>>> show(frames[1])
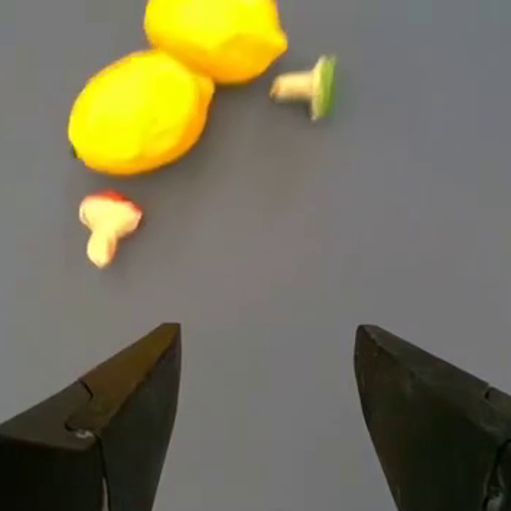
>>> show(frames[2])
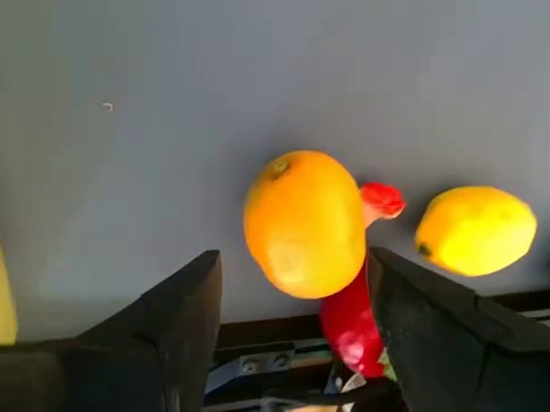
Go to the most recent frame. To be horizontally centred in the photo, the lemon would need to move left.
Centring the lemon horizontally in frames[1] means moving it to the right.
